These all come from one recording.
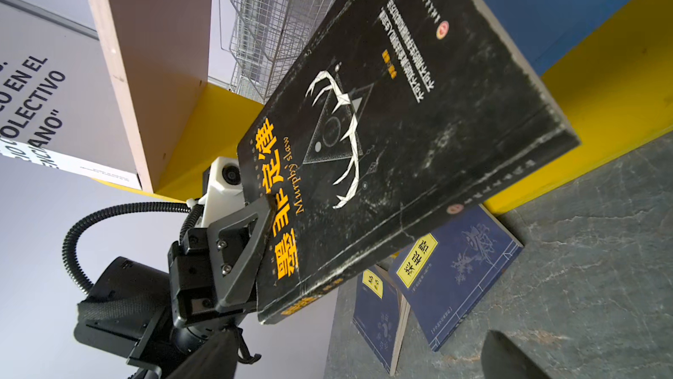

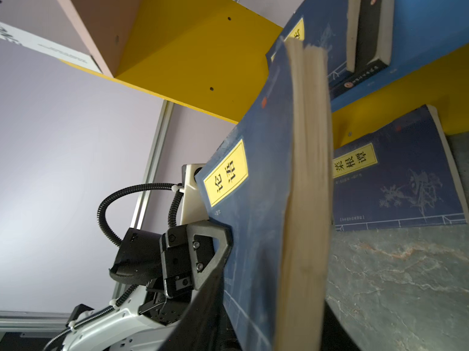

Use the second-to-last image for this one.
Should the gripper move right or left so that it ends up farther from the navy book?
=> left
